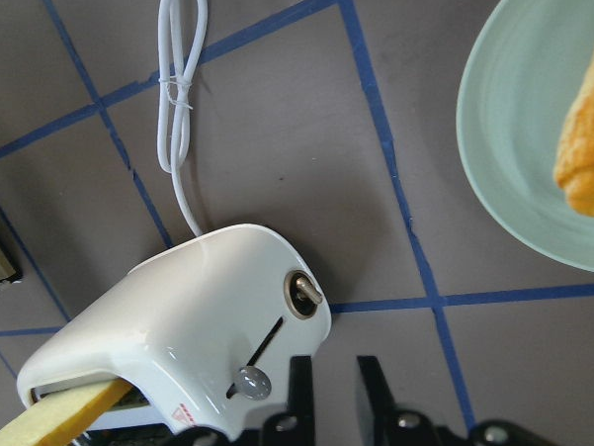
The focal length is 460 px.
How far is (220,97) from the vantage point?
36.0 centimetres

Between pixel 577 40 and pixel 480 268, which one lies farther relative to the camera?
pixel 480 268

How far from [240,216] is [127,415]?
179 mm

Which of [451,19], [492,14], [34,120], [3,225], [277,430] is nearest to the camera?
[277,430]

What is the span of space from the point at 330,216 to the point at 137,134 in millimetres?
191

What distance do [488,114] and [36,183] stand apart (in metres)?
0.466

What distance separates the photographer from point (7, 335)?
712 mm

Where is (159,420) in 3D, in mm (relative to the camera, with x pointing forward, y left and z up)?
(314, 94, -135)

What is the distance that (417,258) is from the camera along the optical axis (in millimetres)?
358

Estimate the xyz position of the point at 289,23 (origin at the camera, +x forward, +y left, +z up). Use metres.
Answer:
(0.311, 0.005, 0.137)

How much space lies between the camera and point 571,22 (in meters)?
0.243

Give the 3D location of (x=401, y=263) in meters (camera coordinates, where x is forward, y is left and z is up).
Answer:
(0.365, -0.084, -0.032)

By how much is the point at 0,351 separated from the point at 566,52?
0.863m

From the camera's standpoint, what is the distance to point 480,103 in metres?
0.274

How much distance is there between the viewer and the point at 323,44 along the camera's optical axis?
30.9cm

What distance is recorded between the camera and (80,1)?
36.9 cm

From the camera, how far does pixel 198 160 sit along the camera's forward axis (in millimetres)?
400

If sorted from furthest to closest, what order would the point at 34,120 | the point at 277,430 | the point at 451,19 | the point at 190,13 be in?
the point at 34,120 → the point at 190,13 → the point at 451,19 → the point at 277,430

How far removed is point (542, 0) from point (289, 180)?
208mm

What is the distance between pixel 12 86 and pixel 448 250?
437mm

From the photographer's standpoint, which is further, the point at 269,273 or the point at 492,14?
the point at 269,273

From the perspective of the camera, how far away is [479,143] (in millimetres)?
286

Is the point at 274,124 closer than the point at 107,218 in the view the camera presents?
Yes
